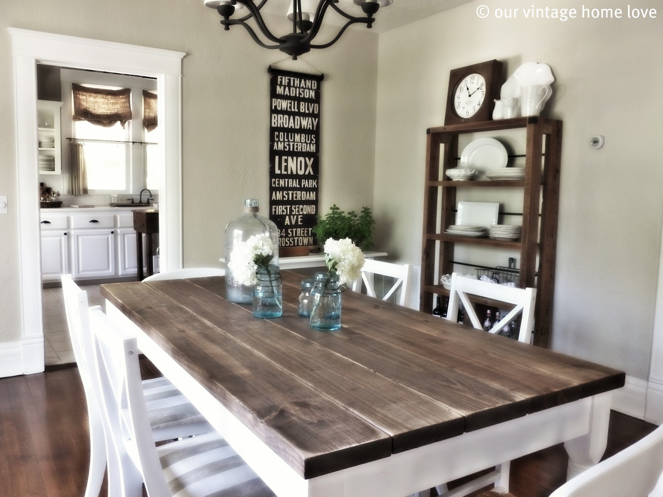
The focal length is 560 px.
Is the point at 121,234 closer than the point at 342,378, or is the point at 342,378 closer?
the point at 342,378

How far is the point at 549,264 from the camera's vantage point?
3.24m

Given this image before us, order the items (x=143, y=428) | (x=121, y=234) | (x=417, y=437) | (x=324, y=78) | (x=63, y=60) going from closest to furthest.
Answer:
(x=417, y=437) → (x=143, y=428) → (x=63, y=60) → (x=324, y=78) → (x=121, y=234)

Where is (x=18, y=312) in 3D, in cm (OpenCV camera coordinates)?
(-192, 39, 344)

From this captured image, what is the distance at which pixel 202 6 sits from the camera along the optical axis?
3.80 meters

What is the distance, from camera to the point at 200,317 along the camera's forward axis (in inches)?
73.7

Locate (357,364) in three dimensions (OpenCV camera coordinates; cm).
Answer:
(7, 29, 141)

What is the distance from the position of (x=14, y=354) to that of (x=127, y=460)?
2.36m

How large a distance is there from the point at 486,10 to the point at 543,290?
1841 mm

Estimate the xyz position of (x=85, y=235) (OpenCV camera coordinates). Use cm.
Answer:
(-267, -14, 610)

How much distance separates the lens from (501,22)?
3547mm

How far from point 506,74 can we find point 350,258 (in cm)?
239

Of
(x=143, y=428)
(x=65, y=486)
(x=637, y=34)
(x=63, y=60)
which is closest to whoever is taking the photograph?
(x=143, y=428)

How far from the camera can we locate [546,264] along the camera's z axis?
10.6ft

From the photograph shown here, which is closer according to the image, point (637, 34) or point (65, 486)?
point (65, 486)

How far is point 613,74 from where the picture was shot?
2.95 m

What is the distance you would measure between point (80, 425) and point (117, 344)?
1.81 m

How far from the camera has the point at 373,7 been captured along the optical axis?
6.73ft

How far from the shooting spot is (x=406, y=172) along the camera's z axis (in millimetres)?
4348

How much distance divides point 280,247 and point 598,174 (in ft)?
7.45

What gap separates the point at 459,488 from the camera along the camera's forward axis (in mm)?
1615

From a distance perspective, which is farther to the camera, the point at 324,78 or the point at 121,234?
the point at 121,234

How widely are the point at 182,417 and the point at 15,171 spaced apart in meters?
2.31
